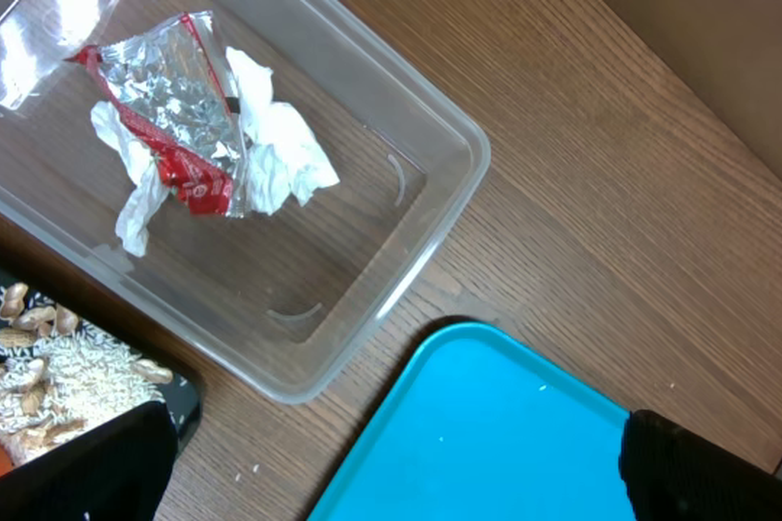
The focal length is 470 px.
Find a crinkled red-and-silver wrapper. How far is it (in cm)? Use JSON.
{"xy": [161, 73], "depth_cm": 27.1}
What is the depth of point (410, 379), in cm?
35.1
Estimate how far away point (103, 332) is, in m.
0.314
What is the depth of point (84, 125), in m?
0.318
